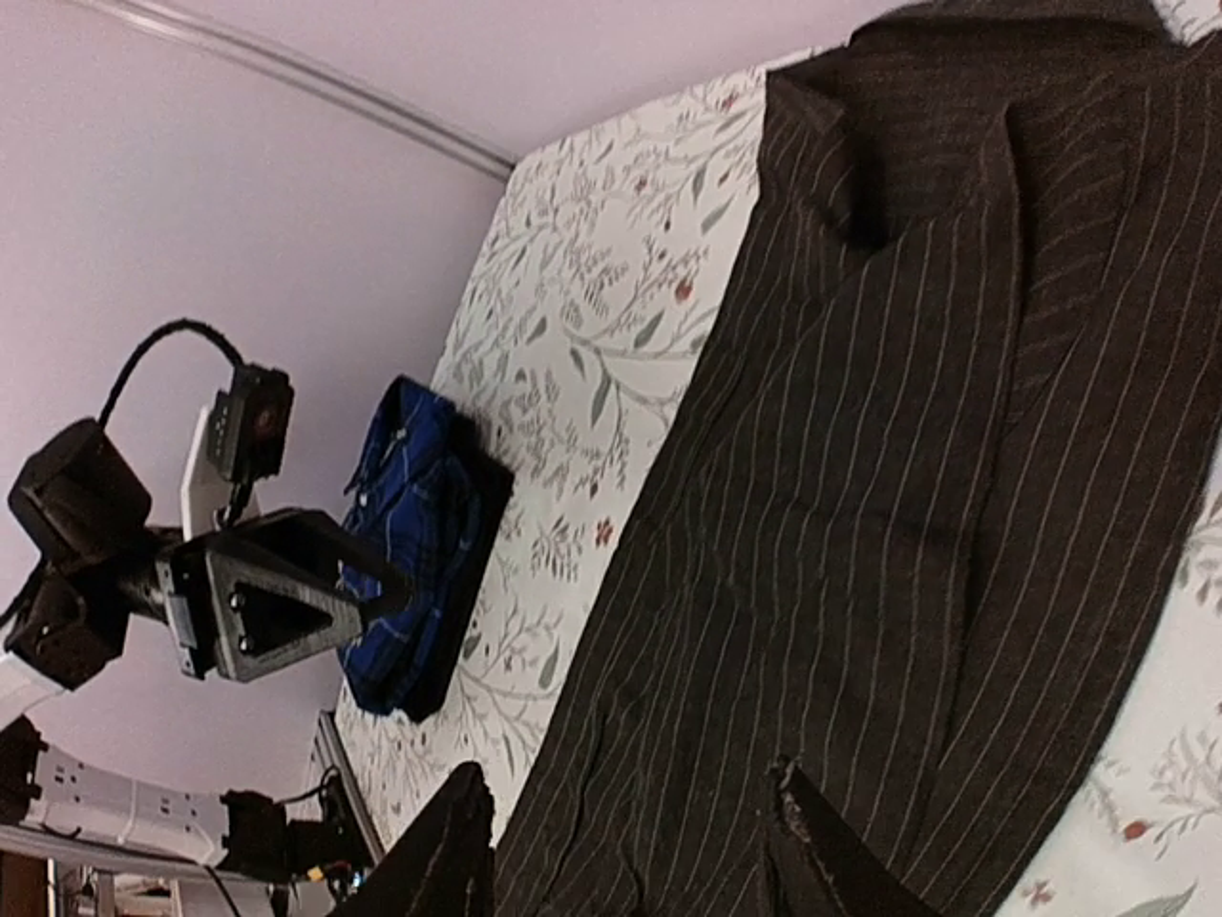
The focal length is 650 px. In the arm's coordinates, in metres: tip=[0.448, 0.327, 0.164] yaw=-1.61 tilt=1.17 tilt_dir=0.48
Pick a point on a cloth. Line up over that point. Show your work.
Cloth: at (417, 507)
Spot straight below the gripper: (958, 745)
Error right in the picture ≈ -0.330 m
Error up in the picture ≈ 0.184 m
Picture right, in the arm's axes = (cos(yaw), sin(yaw)) = (cos(-1.61), sin(-1.61)) = (-0.039, -0.999)
Picture up, in the arm's axes = (-sin(yaw), cos(yaw)) = (0.999, -0.039)
Move = error right × picture right + error up × picture up = -0.330 × (-0.039, -0.999) + 0.184 × (0.999, -0.039) = (0.197, 0.322) m
New position = tip + move = (0.448, 0.327) + (0.197, 0.322) = (0.645, 0.649) m
Distance to move = √(0.197² + 0.322²) = 0.377 m
Lined up already (within 0.02 m)? 0.377 ≥ 0.02, so no
